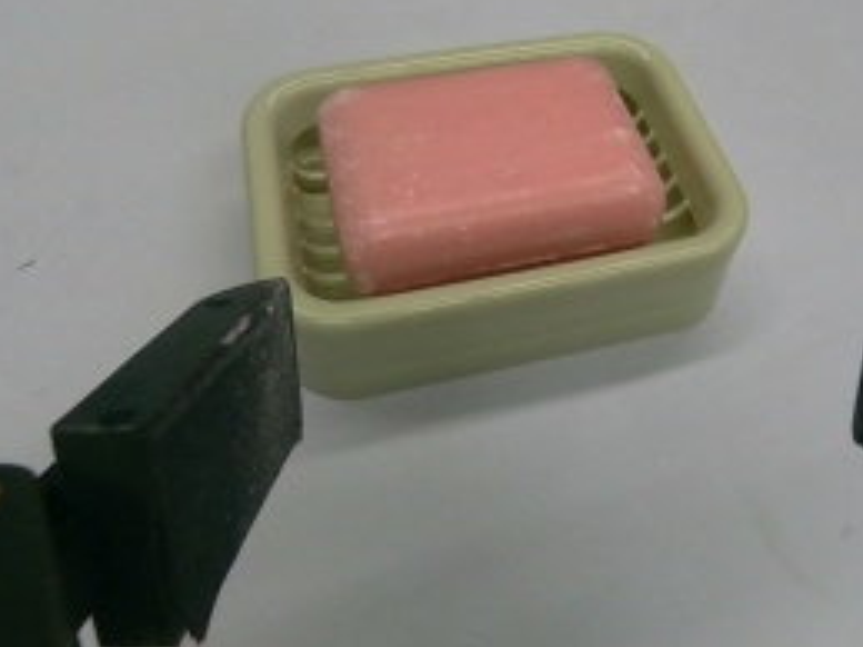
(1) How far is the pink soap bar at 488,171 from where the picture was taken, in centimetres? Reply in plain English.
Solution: The pink soap bar at 488,171 has a depth from the camera of 16.6 centimetres.
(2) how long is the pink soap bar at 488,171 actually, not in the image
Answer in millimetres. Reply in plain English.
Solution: The span of the pink soap bar at 488,171 along its longest direction is 74 millimetres.
